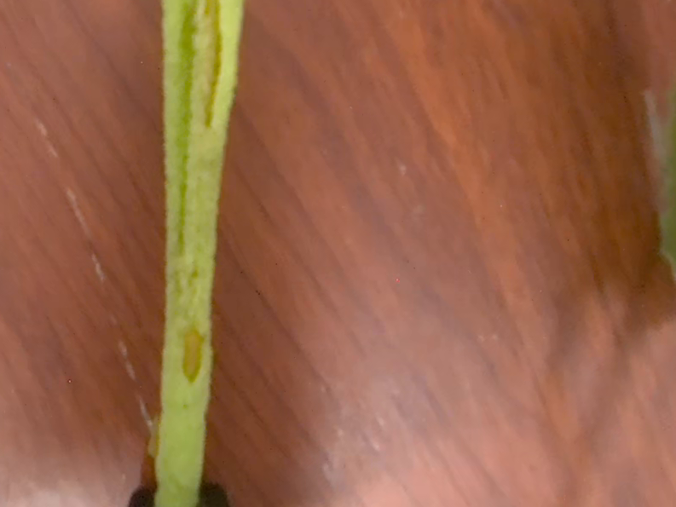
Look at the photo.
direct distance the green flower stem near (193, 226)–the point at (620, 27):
7.2 centimeters
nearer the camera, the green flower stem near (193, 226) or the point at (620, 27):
The green flower stem near (193, 226)
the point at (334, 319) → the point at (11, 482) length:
6.1 centimeters
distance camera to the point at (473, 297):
10.7 centimeters
